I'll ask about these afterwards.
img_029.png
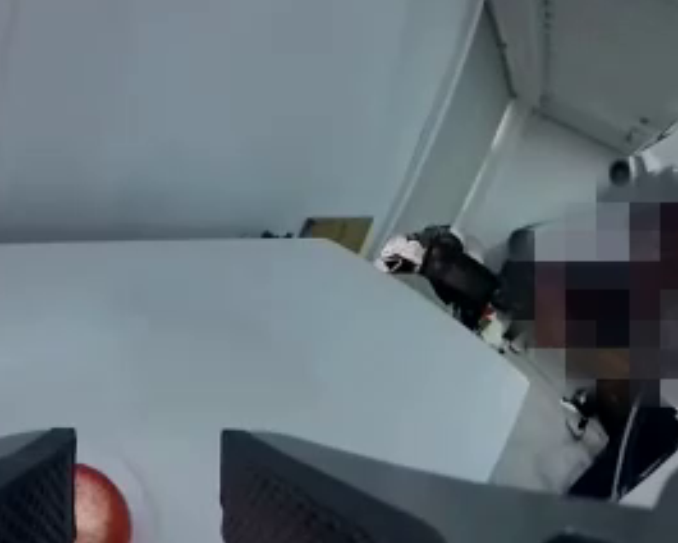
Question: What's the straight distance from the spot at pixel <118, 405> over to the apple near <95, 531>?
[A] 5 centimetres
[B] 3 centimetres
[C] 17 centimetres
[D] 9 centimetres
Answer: C

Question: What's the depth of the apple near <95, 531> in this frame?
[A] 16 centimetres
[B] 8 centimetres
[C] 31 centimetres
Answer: A

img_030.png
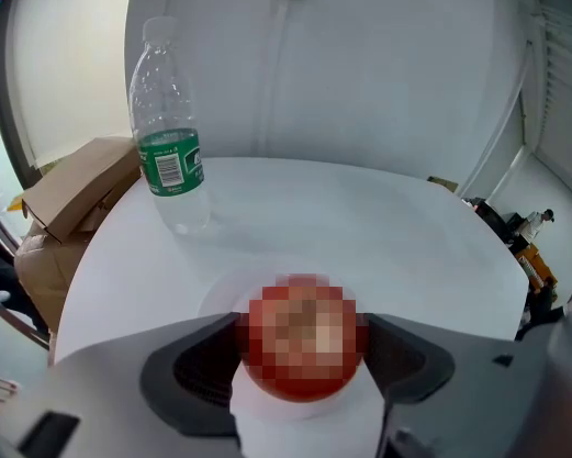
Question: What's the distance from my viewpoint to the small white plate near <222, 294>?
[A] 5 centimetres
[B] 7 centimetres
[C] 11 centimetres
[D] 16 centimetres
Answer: D

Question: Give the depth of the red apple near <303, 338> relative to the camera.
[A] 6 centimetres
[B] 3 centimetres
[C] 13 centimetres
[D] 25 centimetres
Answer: A

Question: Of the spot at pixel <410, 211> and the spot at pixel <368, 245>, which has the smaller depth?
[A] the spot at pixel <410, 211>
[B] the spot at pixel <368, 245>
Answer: B

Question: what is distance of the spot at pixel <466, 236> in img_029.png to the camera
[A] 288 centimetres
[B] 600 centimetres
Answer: B

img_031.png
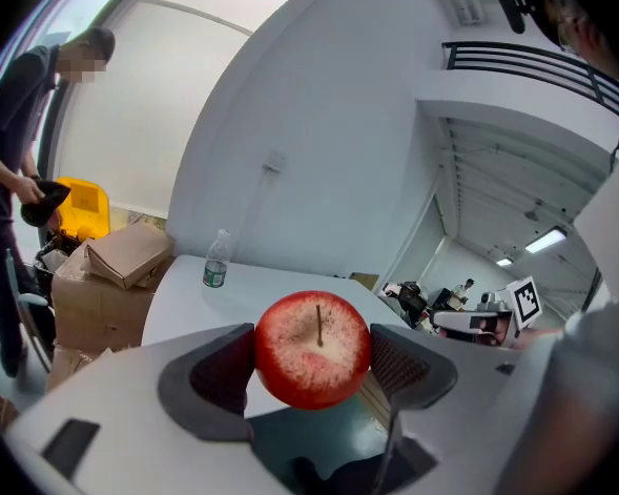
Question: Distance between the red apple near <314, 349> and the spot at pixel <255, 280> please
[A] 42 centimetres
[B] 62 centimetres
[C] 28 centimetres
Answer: B

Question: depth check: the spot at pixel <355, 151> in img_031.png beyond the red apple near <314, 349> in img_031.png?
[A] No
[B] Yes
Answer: B

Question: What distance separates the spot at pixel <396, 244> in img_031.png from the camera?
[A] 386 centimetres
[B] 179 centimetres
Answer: B

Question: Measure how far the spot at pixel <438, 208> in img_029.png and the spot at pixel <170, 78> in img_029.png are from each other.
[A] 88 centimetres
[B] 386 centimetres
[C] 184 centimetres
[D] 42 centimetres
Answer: B

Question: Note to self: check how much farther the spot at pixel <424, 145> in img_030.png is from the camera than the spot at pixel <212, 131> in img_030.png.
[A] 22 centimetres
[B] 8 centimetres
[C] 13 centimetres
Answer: A

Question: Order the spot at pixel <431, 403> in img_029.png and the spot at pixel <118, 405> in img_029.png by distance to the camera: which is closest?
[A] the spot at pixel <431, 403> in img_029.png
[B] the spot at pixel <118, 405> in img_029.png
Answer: B

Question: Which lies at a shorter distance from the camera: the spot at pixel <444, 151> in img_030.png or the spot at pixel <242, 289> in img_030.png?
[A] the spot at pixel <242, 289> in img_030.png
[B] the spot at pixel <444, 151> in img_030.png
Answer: A

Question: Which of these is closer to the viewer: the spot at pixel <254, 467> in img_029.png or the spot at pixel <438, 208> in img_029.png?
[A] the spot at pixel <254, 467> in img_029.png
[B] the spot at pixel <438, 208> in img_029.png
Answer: A

